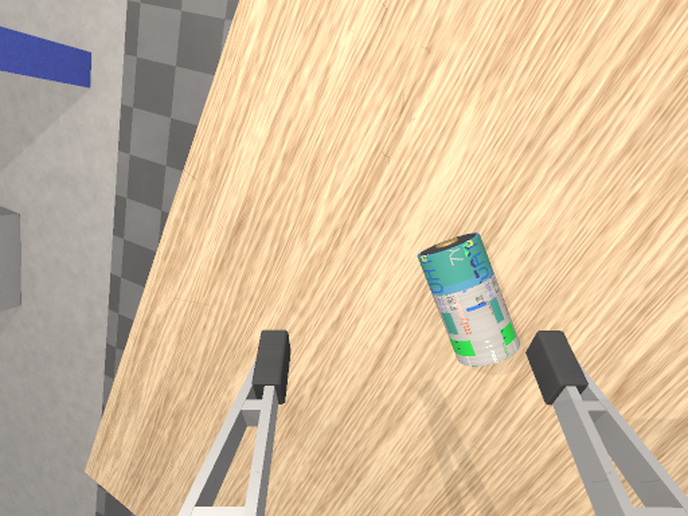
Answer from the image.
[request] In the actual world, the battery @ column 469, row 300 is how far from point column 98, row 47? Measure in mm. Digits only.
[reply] 1695
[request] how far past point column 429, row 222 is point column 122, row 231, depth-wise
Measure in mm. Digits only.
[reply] 78
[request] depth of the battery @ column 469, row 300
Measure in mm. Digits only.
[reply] 190
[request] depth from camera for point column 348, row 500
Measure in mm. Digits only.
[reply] 282
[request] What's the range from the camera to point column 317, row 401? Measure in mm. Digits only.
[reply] 272
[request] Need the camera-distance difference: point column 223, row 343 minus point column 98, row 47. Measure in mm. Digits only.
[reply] -1103
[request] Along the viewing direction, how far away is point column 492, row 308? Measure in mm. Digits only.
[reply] 191
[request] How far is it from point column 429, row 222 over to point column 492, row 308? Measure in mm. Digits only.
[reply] 58
